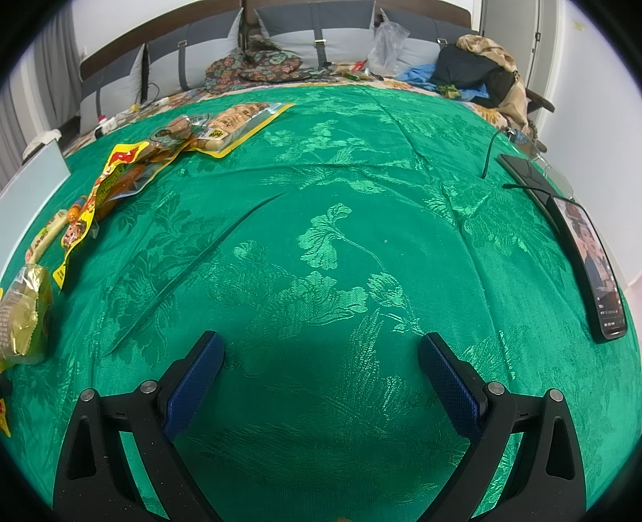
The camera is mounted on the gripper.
[request] What's the z-distance of the surface at (293, 172) from the camera?
[reply] about 20.1cm
[request] Camera distance of the surface at (210, 74)?
[reply] about 75.9cm
[request] Of the surface at (353, 427) and the surface at (464, 170), which has the smaller depth?
[reply] the surface at (353, 427)
[request] What is the distance between the surface at (383, 86) and the surface at (353, 427), measured point to point?
[reply] about 100.3cm
[request] How much further from the lens than the surface at (387, 104) is the surface at (383, 86)?
[reply] about 38.8cm
[request] How much distance separates the camera from the surface at (109, 338)?
[reply] about 11.1cm
